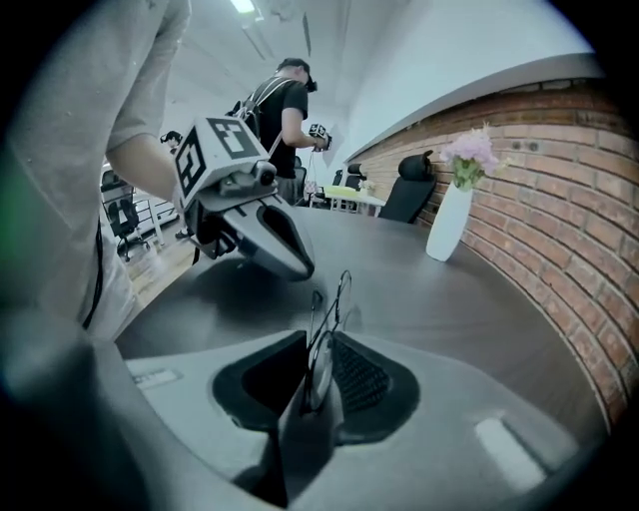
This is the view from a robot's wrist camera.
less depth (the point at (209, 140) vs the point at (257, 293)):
the point at (209, 140)
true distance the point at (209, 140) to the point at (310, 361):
22.1 centimetres
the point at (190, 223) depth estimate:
12.5 centimetres
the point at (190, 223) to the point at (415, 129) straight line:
149.2 centimetres
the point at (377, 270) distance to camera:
25.9 centimetres
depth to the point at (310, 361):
12.6 centimetres
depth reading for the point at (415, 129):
85.1 centimetres
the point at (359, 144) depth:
206.6 centimetres
